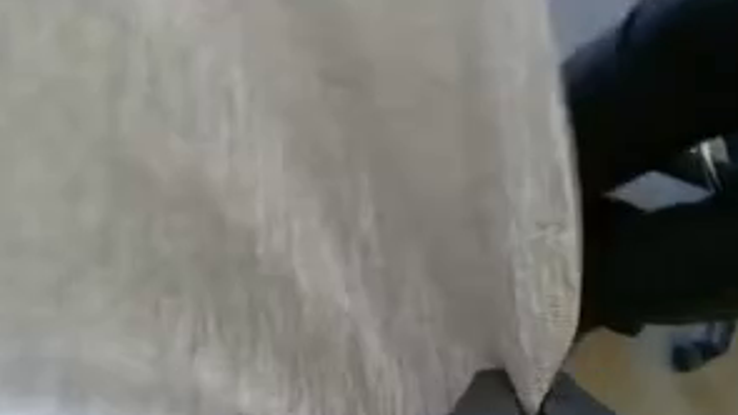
Which has more distance from the camera: the spot at pixel [659, 403] or the spot at pixel [584, 8]?
The spot at pixel [584, 8]

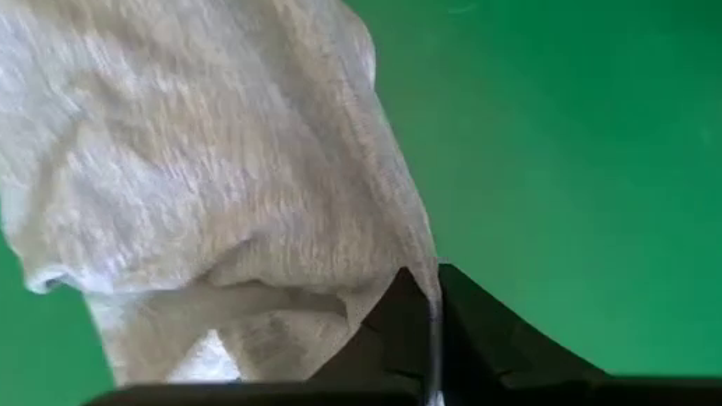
Which has more distance from the camera: the spot at pixel [171, 152] or the spot at pixel [658, 189]?
The spot at pixel [658, 189]

